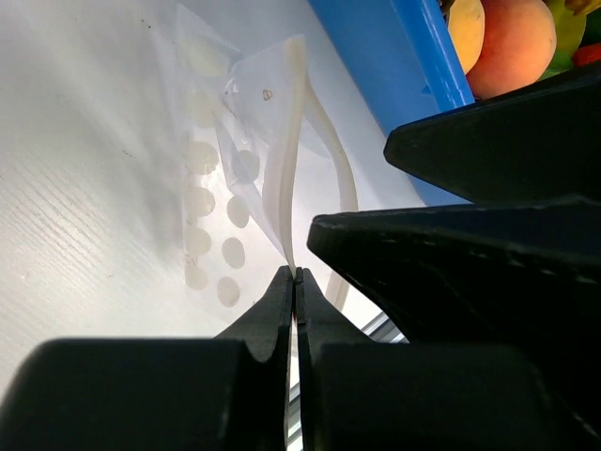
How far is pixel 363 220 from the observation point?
88 mm

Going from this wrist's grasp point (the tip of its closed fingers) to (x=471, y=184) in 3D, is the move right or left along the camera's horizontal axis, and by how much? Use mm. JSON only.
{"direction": "right", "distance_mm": 59}

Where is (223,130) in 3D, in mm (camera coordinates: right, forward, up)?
(-55, 257, 69)

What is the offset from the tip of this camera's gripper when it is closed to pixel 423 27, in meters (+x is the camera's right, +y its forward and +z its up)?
(0.055, 0.009, 0.107)

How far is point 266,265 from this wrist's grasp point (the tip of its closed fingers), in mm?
158

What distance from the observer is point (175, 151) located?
245 mm

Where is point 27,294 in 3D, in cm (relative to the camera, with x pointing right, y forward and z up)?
(-17.6, 23.2, -4.2)

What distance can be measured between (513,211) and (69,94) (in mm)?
237

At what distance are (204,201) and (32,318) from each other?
135 mm

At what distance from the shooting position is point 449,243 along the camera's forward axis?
7.0 cm

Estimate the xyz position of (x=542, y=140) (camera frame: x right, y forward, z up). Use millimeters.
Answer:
(67, 102, 25)

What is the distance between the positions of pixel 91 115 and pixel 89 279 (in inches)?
4.24

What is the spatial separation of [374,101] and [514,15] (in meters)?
0.102

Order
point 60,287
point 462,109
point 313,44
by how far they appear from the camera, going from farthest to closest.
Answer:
point 313,44 → point 60,287 → point 462,109

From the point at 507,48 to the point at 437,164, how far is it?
6.78 inches

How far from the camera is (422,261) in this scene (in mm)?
78

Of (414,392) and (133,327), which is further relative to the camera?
(133,327)

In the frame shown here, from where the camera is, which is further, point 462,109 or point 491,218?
point 462,109

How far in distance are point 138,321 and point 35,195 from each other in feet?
0.362

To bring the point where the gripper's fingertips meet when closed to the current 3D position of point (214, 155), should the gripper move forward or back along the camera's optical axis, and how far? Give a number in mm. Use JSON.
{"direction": "forward", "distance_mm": 110}

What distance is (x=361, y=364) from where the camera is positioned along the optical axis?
33mm

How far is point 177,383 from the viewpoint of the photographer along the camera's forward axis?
32 millimetres

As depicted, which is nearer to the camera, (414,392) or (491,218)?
(414,392)

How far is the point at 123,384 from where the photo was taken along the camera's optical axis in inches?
1.26

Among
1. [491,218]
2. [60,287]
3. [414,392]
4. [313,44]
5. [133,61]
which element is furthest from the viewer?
[313,44]

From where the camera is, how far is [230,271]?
0.956ft

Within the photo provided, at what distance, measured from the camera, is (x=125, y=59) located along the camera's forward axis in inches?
8.53
